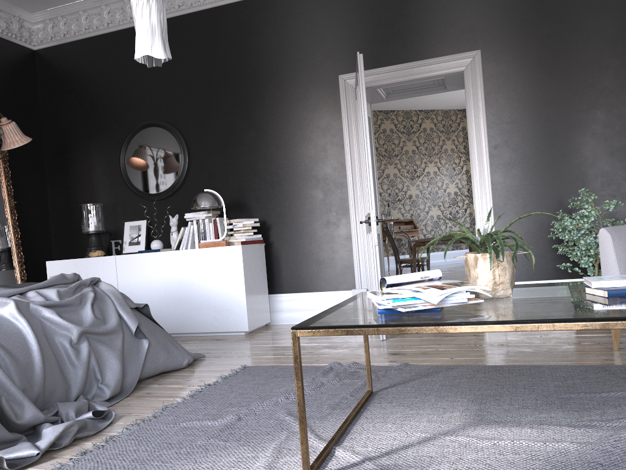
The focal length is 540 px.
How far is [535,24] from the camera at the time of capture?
195 inches

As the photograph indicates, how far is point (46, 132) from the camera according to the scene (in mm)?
6762

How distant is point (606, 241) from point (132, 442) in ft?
9.97

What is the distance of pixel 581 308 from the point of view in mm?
1825

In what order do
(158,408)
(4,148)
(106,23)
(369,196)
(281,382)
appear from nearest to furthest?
(158,408), (281,382), (369,196), (4,148), (106,23)

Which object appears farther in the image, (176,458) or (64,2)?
(64,2)

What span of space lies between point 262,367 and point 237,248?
1702 millimetres

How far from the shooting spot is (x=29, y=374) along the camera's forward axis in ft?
9.35

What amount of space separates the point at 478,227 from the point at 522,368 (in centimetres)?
216

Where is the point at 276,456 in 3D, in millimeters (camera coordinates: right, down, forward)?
(-147, 851, 2195)

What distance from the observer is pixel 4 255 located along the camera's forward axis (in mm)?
5978

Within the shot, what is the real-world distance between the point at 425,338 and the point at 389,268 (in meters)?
8.82

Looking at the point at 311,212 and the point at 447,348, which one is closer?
the point at 447,348

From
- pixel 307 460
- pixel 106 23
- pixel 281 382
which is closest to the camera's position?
pixel 307 460

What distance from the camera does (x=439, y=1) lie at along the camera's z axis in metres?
5.22

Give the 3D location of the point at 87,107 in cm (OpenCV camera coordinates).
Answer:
(-273, -167, 656)

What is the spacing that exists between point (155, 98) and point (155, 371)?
3.64 m

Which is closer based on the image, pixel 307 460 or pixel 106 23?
pixel 307 460

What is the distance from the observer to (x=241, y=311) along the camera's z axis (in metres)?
5.28

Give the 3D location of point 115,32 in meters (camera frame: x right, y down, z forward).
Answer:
(-2.32, -2.51, 6.39)

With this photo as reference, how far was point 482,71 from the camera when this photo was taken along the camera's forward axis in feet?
16.8

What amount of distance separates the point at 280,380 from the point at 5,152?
15.5 ft

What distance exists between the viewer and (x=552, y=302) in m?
2.01
